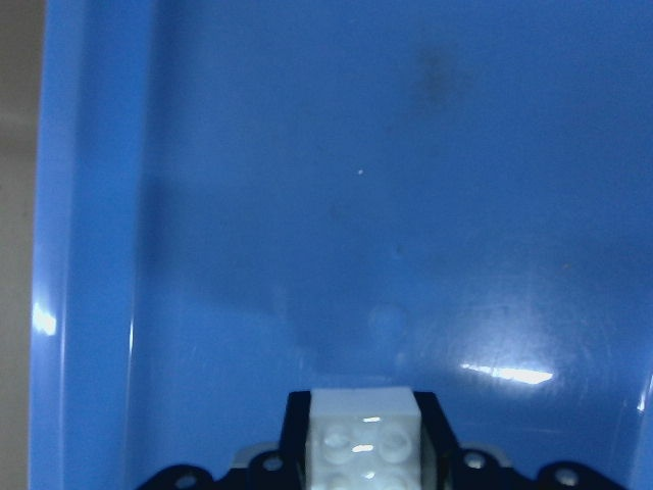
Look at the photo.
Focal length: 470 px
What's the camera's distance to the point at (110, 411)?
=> 18.1 cm
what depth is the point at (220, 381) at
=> 18.1 cm
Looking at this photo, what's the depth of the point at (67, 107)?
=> 16.1 cm
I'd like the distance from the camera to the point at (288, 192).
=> 16.9 cm
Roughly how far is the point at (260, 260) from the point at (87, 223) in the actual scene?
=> 6.3 cm
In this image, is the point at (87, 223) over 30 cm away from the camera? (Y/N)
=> N
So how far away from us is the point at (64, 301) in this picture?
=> 16.9 cm
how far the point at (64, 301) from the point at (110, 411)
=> 4.7 cm
